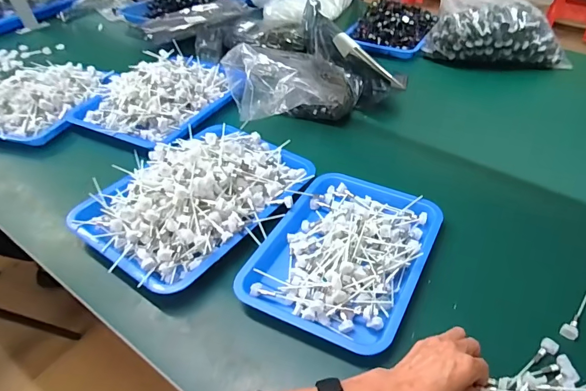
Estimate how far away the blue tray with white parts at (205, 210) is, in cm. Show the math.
Edges: (111, 271), (268, 143)
Real span ≈ 32.4 cm
Apparent span = sqrt((268 - 111)^2 + (271 - 143)^2) = 203 px
Focal length ≈ 400 px
Distance from the camera = focal length * real span / apparent span = 400 * 32.4 / 203 = 63.8 cm
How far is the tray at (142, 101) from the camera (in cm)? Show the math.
Edges: (91, 132), (222, 67)
Real span ≈ 31.4 cm
Apparent span = sqrt((222 - 91)^2 + (132 - 67)^2) = 146 px
Distance from the camera = focal length * real span / apparent span = 400 * 31.4 / 146 = 86.0 cm
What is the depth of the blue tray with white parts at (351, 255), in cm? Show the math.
Edges: (372, 183), (305, 332)
Real span ≈ 24.0 cm
Apparent span = sqrt((372 - 305)^2 + (332 - 183)^2) = 163 px
Distance from the camera = focal length * real span / apparent span = 400 * 24.0 / 163 = 58.9 cm
